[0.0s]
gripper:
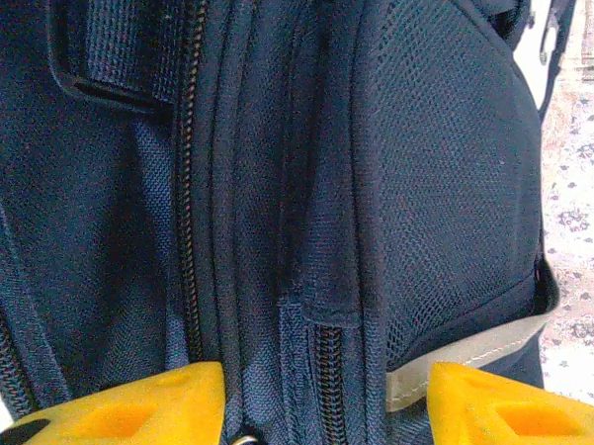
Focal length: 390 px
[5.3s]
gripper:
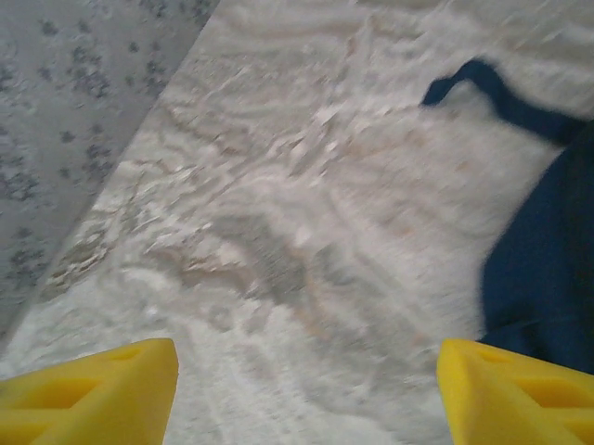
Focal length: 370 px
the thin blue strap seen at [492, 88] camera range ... 27.0 centimeters.
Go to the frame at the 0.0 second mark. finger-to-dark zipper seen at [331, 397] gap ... 1.1 centimeters.
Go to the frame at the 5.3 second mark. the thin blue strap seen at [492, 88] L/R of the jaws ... Right.
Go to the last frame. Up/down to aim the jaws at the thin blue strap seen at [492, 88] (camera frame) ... Up.
